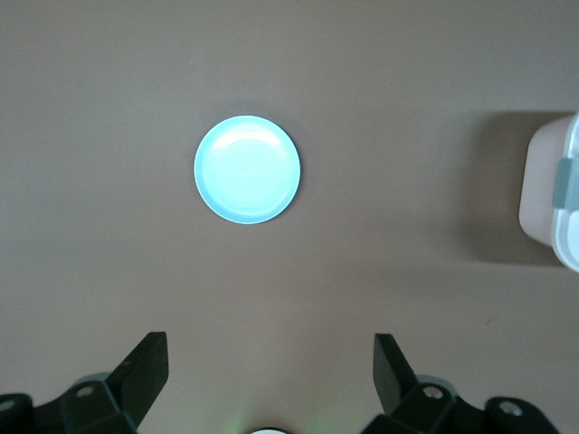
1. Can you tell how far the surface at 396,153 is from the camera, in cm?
about 59.9 cm
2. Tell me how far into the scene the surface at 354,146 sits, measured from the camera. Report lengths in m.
about 0.604 m
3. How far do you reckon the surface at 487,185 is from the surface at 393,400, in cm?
about 57.3 cm
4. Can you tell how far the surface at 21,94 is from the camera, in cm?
about 63.9 cm
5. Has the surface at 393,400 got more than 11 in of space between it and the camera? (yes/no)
no
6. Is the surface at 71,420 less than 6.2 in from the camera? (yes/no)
yes
